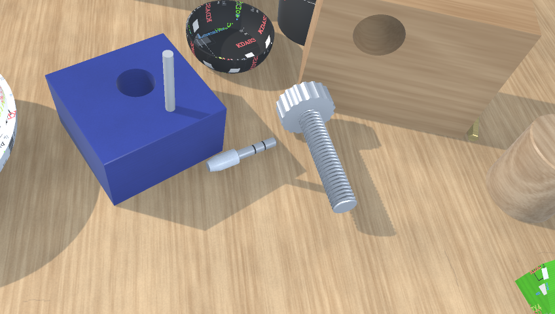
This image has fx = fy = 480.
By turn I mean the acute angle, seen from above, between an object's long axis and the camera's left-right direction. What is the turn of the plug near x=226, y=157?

approximately 30 deg

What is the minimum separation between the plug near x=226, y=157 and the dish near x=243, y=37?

approximately 6.0 centimeters

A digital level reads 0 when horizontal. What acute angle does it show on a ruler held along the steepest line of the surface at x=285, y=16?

approximately 86 deg

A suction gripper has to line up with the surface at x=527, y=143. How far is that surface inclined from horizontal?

approximately 90 deg

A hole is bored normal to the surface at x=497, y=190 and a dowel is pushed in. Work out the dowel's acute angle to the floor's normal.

approximately 90 deg

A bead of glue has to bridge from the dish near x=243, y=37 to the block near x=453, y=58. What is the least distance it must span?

approximately 2.4 centimeters

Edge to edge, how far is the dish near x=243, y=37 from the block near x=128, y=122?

approximately 2.4 centimeters

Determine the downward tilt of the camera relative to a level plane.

approximately 54 deg

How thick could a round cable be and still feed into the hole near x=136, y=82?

approximately 2.3 centimeters

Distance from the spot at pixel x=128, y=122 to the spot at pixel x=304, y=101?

approximately 11.0 centimeters

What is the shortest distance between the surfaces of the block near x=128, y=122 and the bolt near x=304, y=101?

approximately 4.1 centimeters

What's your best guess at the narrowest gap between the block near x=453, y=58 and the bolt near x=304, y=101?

approximately 0.4 centimeters

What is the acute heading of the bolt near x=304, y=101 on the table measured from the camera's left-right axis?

approximately 74 deg

